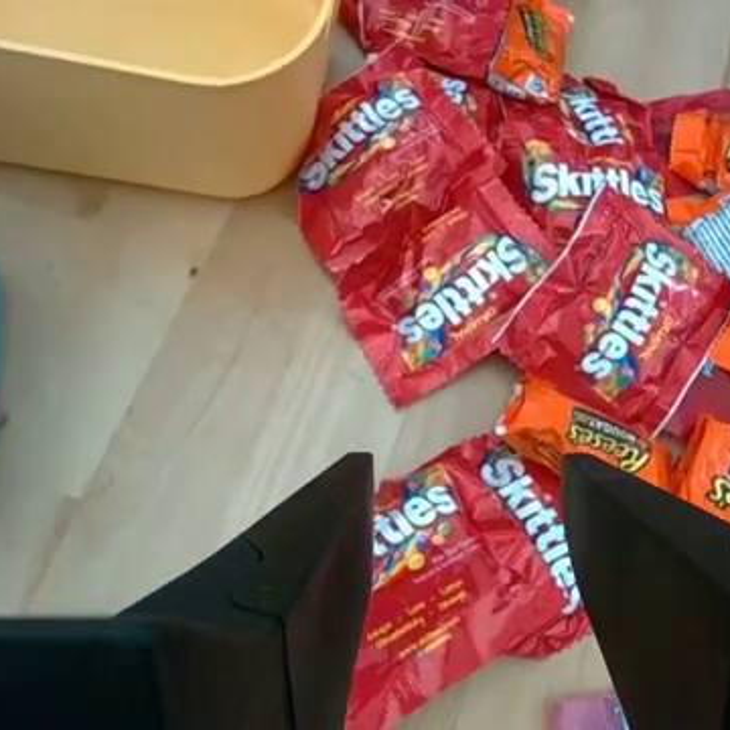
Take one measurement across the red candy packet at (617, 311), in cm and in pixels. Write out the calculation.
Physical size ~ 6.6 cm
Endpoints: (556, 270), (698, 367)
Size in pixels = sqrt((698 - 556)**2 + (367 - 270)**2) = 172 px
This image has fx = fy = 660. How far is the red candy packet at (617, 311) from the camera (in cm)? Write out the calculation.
Distance = focal length * physical size / size in pixels = 660 * 6.6 / 172 = 25.3 cm
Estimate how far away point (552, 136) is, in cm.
26.2
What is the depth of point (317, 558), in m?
0.069
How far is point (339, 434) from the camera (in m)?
0.237
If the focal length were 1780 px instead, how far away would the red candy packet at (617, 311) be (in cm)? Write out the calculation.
Distance = focal length * physical size / size in pixels = 1780 * 6.6 / 172 = 68.3 cm
